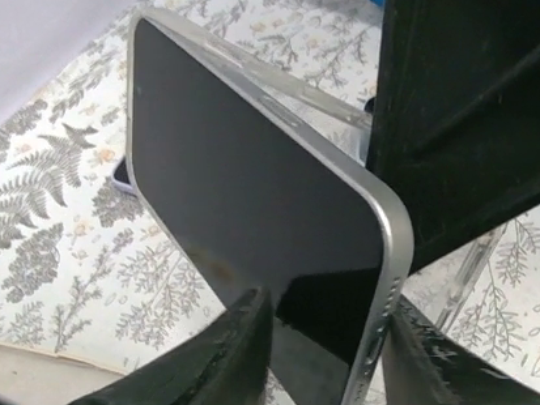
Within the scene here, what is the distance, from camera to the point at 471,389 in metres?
0.078

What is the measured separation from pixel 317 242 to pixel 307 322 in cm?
2.2

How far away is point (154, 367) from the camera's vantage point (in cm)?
9.5

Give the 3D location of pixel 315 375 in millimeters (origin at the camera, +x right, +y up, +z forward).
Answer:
(12, -45, 143)

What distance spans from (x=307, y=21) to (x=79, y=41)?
27.0 centimetres

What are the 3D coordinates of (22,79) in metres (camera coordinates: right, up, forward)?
(-0.263, 0.131, 0.636)

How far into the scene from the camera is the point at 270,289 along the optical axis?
0.503 feet

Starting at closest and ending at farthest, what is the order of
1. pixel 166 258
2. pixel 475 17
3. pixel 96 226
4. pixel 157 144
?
1. pixel 475 17
2. pixel 157 144
3. pixel 166 258
4. pixel 96 226

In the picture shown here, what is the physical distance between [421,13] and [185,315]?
0.328 m

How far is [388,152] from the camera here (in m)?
0.128

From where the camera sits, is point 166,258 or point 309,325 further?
point 166,258

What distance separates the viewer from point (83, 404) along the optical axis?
3.03 inches

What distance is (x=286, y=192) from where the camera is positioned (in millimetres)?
141

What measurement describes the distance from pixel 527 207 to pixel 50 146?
531 millimetres

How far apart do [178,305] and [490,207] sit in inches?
12.86

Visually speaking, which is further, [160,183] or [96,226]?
[96,226]

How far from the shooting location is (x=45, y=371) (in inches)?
16.36

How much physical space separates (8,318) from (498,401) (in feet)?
1.513

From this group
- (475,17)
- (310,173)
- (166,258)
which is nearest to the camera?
(475,17)

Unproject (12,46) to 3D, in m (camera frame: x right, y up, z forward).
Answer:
(-0.265, 0.161, 0.619)

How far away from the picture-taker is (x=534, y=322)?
31.9 centimetres

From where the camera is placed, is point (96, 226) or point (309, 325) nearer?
point (309, 325)

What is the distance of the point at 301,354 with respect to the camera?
147 mm
